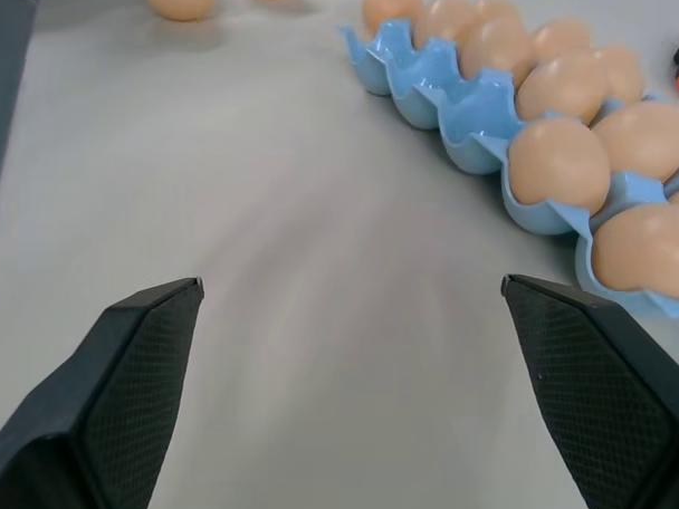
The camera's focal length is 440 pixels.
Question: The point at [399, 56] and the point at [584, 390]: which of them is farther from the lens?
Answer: It would be the point at [399, 56].

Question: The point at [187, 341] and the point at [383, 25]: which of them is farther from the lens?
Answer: It would be the point at [383, 25].

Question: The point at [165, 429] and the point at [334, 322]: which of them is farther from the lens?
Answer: It would be the point at [334, 322].

